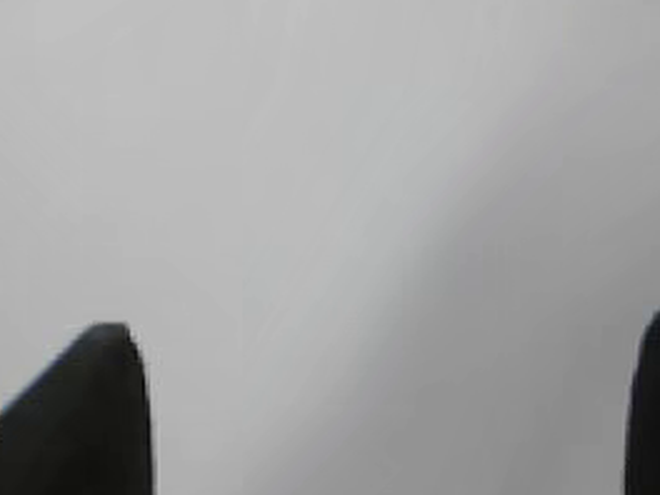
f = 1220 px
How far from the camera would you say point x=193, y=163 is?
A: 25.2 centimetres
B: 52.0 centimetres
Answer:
A
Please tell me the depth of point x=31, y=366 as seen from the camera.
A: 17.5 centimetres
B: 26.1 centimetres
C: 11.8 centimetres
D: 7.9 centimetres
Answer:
B
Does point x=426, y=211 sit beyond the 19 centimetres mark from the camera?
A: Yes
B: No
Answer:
A
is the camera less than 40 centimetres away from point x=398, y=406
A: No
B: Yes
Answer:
B
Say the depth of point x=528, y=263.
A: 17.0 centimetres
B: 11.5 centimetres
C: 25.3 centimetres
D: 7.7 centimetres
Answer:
C
